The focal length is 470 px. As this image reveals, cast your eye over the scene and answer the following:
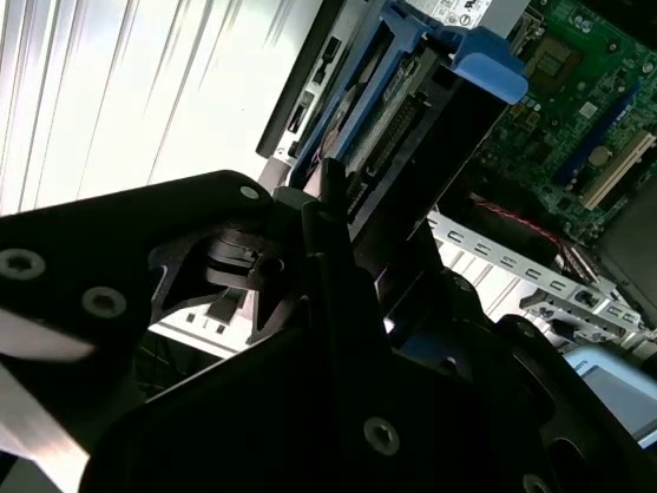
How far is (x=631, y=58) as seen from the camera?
0.390 meters

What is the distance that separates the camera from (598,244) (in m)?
0.477

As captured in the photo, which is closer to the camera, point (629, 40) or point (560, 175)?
point (629, 40)

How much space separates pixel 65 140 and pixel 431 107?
45.8 centimetres

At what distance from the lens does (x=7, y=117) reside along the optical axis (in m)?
0.461

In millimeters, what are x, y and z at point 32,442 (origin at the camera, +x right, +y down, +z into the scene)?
(-44, 29, 69)

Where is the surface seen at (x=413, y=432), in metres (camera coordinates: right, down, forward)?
(0.013, 0.029, 0.072)

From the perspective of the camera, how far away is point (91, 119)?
0.458m

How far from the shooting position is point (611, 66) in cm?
39.4

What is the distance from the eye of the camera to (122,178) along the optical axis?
49.1 cm

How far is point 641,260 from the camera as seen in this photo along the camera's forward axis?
427mm

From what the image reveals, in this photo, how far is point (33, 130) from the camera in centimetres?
46.7

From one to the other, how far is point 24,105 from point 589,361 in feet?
2.224

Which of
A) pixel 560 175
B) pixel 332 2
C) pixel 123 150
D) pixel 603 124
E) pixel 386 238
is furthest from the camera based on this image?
pixel 123 150

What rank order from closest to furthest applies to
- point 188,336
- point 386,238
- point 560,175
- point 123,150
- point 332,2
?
point 386,238, point 332,2, point 560,175, point 123,150, point 188,336

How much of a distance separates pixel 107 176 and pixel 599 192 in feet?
1.627

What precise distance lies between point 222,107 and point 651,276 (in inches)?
16.77

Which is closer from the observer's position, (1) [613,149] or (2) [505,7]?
(2) [505,7]

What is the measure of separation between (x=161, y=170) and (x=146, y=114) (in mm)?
58

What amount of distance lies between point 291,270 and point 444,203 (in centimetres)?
22.3

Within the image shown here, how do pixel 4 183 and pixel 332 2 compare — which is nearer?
pixel 332 2

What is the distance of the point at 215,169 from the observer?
0.480 meters

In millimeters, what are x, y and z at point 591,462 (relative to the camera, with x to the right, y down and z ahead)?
(54, 44, 94)
